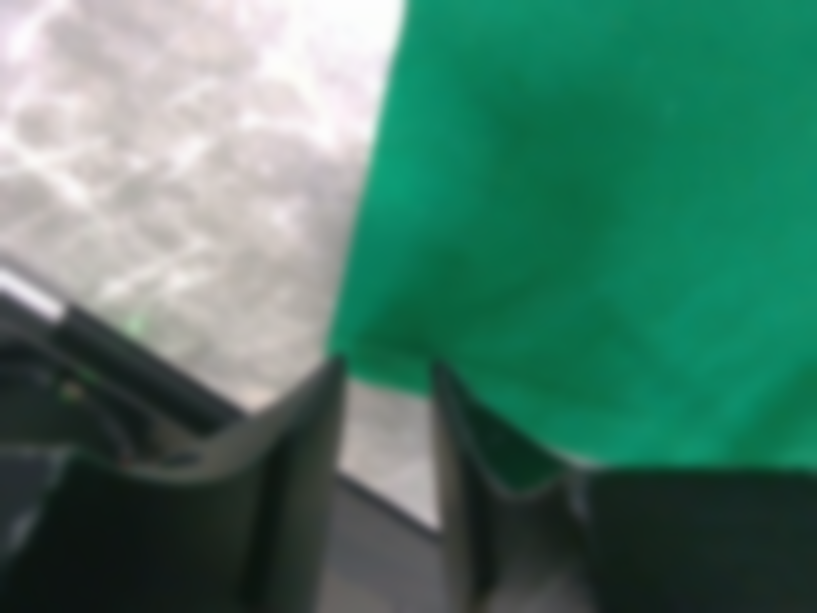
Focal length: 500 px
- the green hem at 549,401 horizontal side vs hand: right
